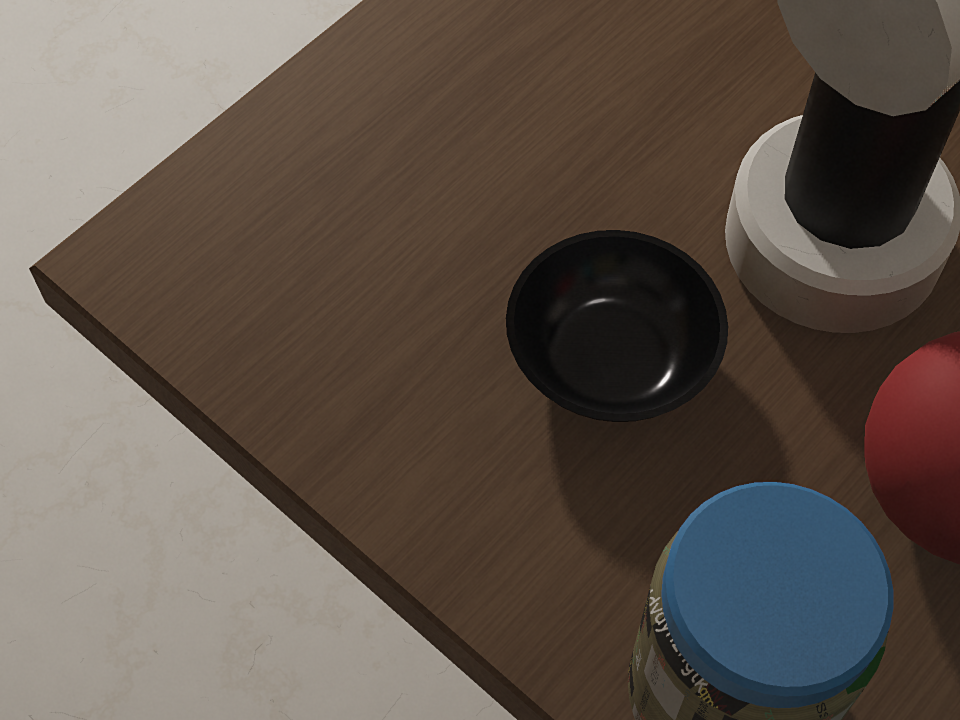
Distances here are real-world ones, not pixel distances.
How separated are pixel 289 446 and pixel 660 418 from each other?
0.450ft

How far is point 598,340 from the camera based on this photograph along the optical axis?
22.67 inches

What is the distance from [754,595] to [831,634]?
0.91 inches

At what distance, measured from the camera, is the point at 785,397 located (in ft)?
1.86

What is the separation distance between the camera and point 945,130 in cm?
50.8

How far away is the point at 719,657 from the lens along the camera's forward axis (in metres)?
0.41

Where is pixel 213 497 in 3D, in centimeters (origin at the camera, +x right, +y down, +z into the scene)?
(-22.3, 11.5, 127.3)

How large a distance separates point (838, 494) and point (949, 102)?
0.14 meters

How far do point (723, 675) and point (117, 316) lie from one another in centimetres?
28.7

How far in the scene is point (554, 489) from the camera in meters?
0.55

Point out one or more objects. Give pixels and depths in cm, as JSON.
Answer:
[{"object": "bowl", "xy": [617, 325], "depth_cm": 57.9}]

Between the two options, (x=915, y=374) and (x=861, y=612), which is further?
(x=915, y=374)

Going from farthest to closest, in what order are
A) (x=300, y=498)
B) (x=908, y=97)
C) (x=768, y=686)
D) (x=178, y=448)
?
(x=178, y=448)
(x=300, y=498)
(x=908, y=97)
(x=768, y=686)

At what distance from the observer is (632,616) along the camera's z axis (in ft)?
1.73

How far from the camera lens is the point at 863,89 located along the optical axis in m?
0.47

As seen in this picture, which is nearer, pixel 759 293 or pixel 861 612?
pixel 861 612

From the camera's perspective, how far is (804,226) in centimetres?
56.3

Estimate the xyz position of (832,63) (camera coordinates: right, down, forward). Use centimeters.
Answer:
(11.0, -9.3, 47.5)
